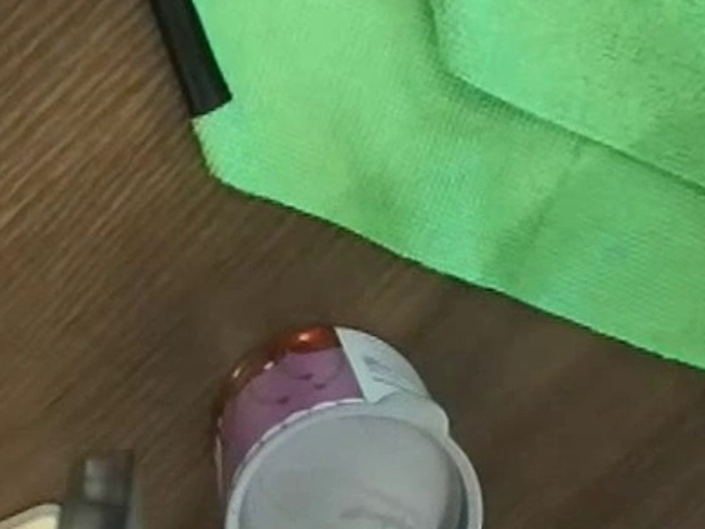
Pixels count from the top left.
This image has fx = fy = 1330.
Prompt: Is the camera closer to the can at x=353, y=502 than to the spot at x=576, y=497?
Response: yes

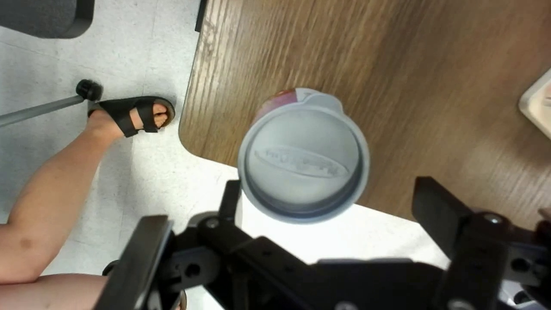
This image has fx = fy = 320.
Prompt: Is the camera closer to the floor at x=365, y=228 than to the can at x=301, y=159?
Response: no

